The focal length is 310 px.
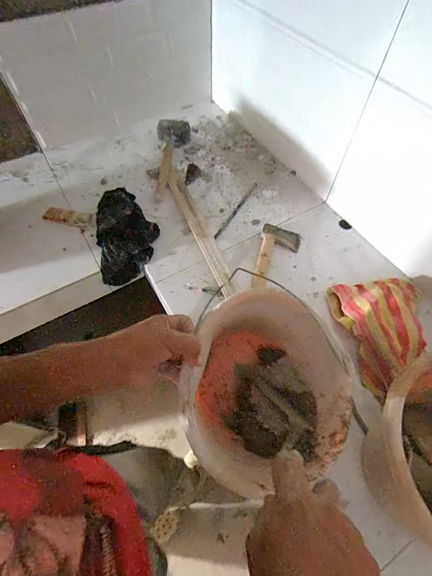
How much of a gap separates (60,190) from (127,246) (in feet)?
0.965

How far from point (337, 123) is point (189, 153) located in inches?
23.67

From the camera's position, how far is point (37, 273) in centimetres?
69.0

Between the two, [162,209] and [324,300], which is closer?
[324,300]

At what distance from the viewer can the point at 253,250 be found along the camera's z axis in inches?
29.03

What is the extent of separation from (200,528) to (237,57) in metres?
1.636

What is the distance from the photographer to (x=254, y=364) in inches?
21.63

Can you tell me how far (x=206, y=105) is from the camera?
109.1cm

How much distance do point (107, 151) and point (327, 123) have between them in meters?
0.806

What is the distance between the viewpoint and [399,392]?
37.6 cm

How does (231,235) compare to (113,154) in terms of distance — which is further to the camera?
(113,154)

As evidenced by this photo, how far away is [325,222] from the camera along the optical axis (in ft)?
2.601

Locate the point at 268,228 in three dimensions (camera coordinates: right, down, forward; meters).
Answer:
(0.129, -0.147, 0.758)

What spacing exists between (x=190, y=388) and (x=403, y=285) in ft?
1.648

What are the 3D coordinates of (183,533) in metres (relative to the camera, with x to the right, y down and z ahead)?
(-0.118, 0.903, 1.125)

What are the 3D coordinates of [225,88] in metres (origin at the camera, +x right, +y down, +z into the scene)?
(0.033, -0.685, 1.054)

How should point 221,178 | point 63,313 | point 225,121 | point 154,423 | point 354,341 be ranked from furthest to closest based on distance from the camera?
point 154,423 → point 225,121 → point 221,178 → point 63,313 → point 354,341

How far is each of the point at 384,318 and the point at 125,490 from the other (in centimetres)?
54.0

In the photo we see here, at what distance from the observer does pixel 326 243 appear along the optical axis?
0.757m

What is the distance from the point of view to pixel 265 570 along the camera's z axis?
0.696ft

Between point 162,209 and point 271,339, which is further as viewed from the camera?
point 162,209

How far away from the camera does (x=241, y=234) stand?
0.768 metres

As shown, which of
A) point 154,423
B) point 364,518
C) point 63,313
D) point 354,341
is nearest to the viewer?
point 364,518
